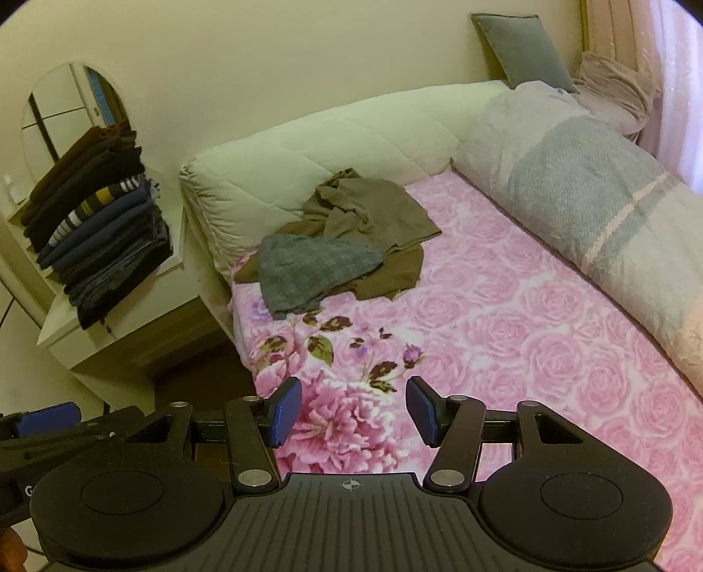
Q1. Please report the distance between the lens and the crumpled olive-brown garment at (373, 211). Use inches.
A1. ~34.0 inches

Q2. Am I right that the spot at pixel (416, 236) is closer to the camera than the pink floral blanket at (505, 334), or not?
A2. No

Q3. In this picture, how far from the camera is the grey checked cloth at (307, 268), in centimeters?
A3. ~73.4 centimeters

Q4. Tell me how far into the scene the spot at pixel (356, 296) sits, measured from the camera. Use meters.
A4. ~0.715 meters

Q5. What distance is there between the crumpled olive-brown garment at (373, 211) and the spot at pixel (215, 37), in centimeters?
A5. ~74.6 centimeters

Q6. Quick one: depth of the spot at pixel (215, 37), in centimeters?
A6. ~67.5 centimeters

